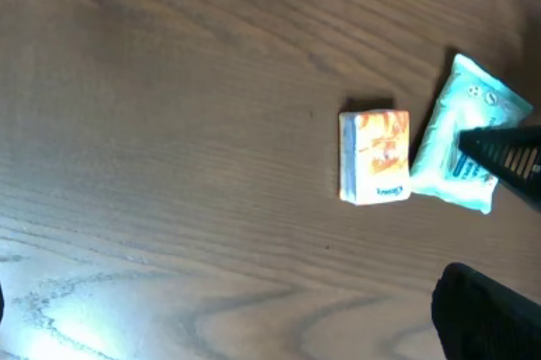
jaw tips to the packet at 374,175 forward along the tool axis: 23.9 centimeters
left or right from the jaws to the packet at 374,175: Right
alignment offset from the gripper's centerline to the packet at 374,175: 12.8 centimeters to the right; 12.3 centimeters down
